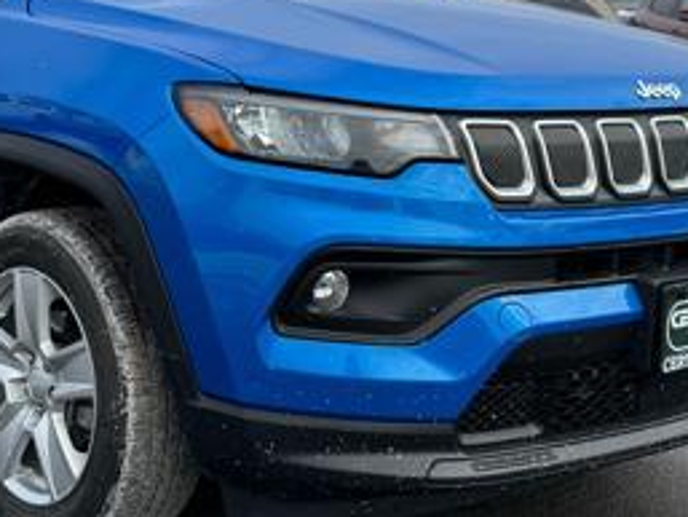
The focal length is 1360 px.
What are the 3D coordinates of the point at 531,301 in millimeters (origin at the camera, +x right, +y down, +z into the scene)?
(340, 75, 2595)

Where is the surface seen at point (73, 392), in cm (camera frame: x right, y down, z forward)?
(-58, 29, 292)

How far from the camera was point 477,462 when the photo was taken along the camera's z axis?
2.60m

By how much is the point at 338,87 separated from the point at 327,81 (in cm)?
2

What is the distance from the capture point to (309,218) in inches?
98.4

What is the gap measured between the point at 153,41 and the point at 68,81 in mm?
225

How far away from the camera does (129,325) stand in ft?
9.07

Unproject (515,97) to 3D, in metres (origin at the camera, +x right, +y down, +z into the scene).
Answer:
(0.32, -0.31, 2.64)

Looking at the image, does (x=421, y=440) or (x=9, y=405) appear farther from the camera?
(x=9, y=405)

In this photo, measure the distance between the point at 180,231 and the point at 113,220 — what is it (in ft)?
0.71

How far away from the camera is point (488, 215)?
2.55 m

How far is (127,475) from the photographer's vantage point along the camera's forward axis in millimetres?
2785

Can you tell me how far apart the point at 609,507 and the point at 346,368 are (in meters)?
1.36

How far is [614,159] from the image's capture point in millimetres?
2738

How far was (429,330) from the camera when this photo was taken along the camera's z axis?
100 inches

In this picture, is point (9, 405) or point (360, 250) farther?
point (9, 405)

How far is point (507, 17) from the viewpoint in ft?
10.7

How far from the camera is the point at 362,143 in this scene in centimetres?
254

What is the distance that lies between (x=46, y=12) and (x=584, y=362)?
1363mm

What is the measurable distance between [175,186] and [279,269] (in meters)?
0.27
